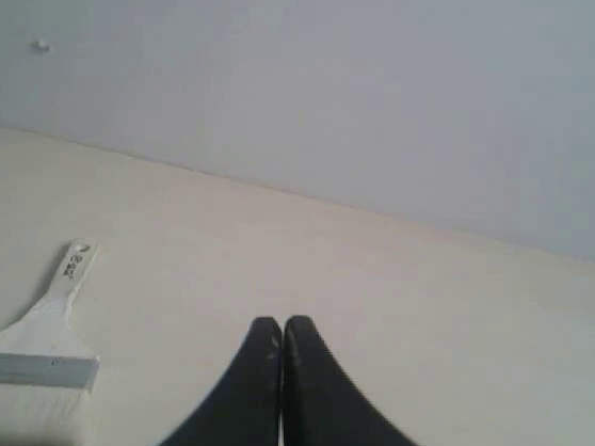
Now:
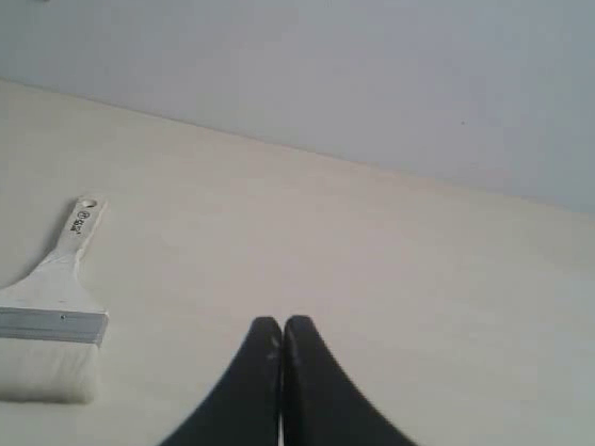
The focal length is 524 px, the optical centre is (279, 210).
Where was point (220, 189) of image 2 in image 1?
[211, 233]
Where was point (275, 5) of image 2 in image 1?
[266, 58]
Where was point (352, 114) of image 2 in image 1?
[340, 160]
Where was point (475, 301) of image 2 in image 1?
[463, 344]
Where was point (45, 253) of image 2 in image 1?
[37, 297]
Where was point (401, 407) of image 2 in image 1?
out of view
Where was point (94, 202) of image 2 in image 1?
[87, 246]
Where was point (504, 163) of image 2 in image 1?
[489, 208]
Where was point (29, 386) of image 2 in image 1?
[18, 433]
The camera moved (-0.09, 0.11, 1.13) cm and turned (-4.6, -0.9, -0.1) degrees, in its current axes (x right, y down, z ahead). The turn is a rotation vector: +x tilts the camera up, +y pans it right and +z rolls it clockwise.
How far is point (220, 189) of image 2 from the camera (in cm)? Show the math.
In image 1: (211, 233)
Lens distortion: small
Without the rotation = (211, 233) rotated by (4.6, 0.9, 0.1) degrees = (219, 191)
Parallax in y = 191 - 189 = 2 px, too small to triangulate
Estimated depth ≈ 56.7 cm
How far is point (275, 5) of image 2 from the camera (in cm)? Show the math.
In image 1: (266, 58)
Lens distortion: small
Without the rotation = (266, 58) rotated by (4.6, 0.9, 0.1) degrees = (274, 11)
Parallax in y = 11 - 5 = 6 px, too small to triangulate
Estimated depth ≈ 60.6 cm
